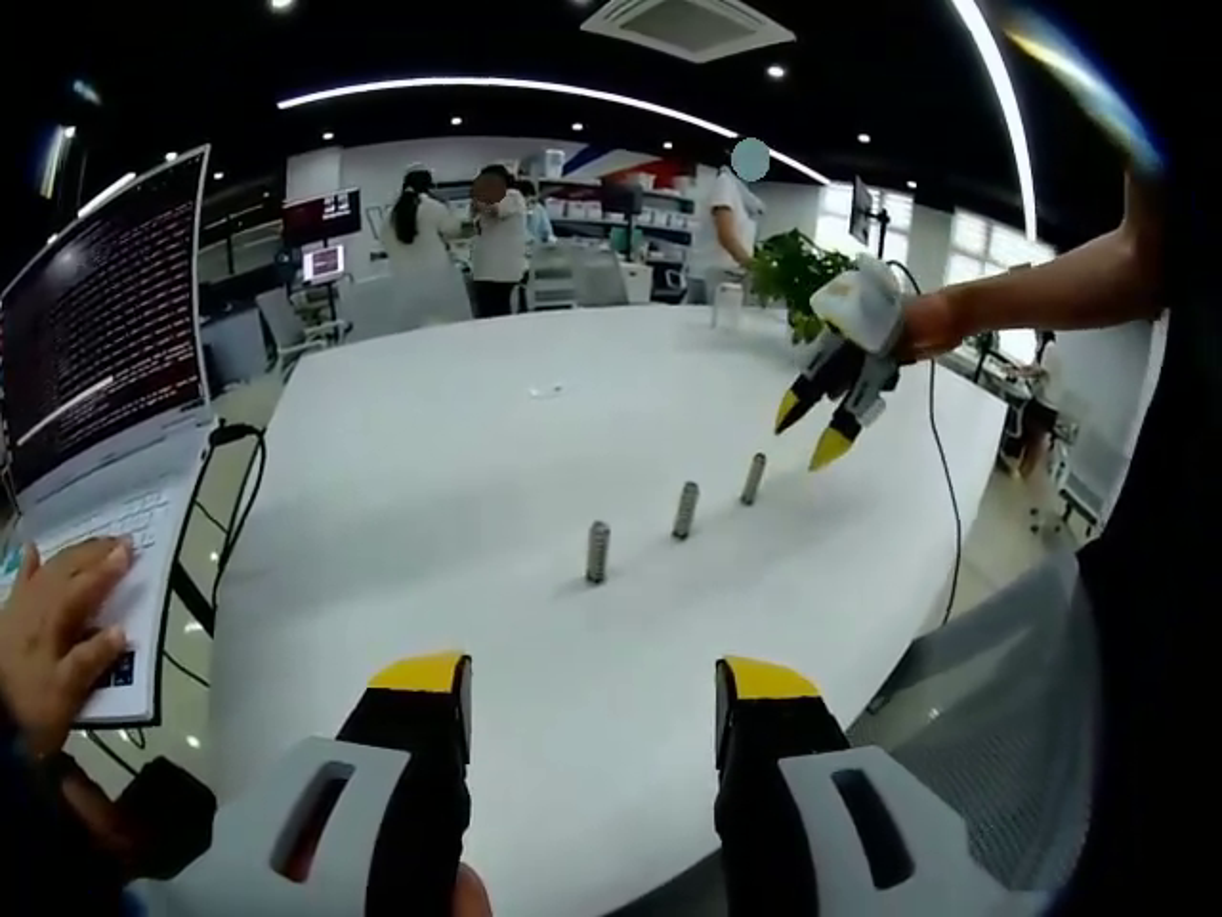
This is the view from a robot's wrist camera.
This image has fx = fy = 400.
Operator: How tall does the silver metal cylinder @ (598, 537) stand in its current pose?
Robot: 56 mm
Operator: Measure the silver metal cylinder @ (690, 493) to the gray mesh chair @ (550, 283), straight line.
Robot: 2904 mm
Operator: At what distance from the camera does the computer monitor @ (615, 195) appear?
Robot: 3505 mm
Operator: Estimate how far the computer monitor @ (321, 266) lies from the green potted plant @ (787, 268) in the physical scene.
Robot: 3280 mm
